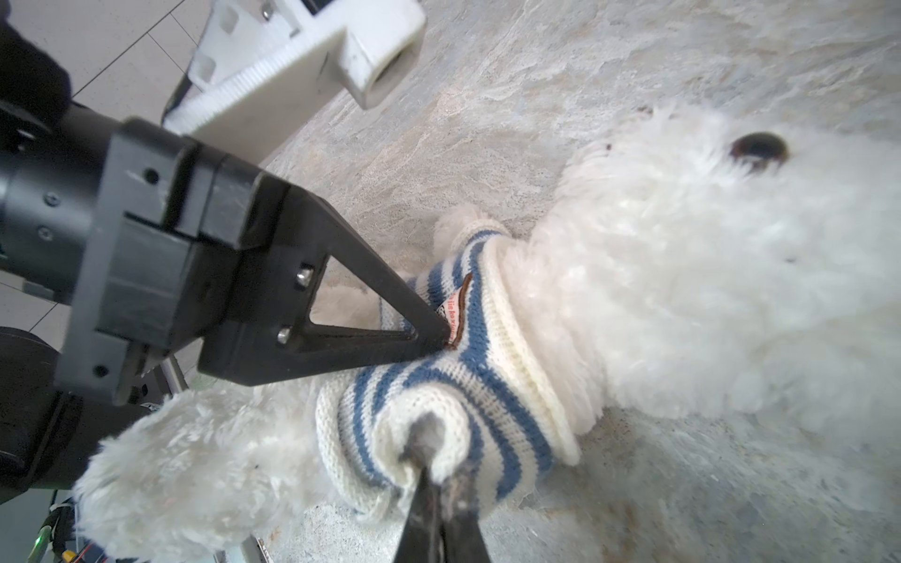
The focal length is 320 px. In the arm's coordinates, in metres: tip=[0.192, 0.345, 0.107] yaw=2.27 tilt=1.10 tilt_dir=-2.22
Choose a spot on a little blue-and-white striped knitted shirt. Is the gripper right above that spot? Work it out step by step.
Little blue-and-white striped knitted shirt: at (480, 385)
Spot straight below the gripper: (501, 503)
Error right in the picture ~ 0.016 m (measured parallel to the ground, though from here the point appears left of the landing spot)
Error up in the picture ~ 0.027 m
Picture right, in the arm's axes = (cos(yaw), sin(yaw)) = (cos(2.27), sin(2.27)) = (-0.644, 0.765)
Picture up, in the arm's axes = (-sin(yaw), cos(yaw)) = (-0.765, -0.644)
Move = error right * picture right + error up * picture up = 0.016 * (-0.644, 0.765) + 0.027 * (-0.765, -0.644) = (-0.031, -0.005) m
Target = tip + move = (0.192, 0.345) + (-0.031, -0.005) = (0.161, 0.340) m
Length of the move = sqrt((-0.031)**2 + (-0.005)**2) = 0.031 m
Lined up (within 0.02 m)? 0.031 >= 0.02, so no
